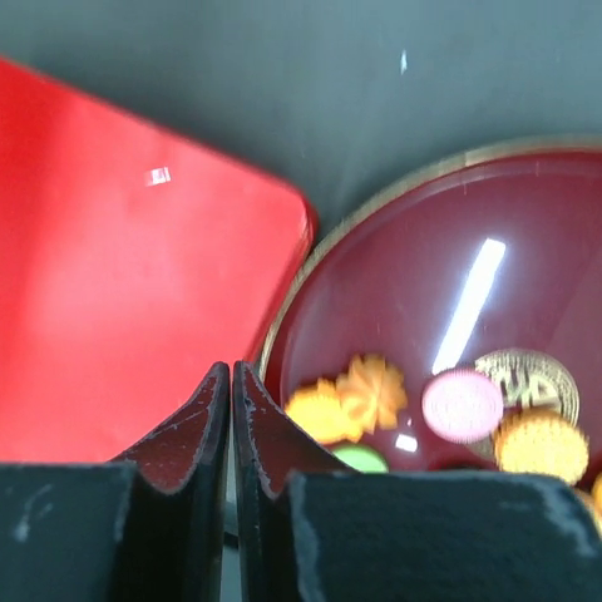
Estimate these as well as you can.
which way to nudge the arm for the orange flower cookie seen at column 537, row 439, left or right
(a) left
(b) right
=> b
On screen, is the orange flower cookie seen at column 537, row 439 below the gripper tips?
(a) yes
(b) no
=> a
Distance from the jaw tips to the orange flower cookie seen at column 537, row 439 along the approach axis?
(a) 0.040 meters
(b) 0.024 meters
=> a
